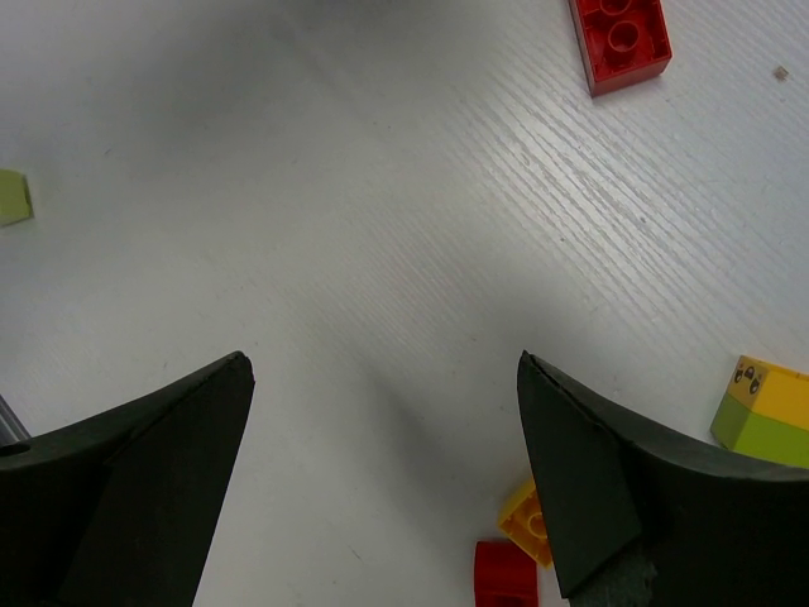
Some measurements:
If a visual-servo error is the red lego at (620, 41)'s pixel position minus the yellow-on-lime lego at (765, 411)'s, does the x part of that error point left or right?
left
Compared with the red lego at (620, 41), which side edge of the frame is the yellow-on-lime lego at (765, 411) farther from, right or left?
left
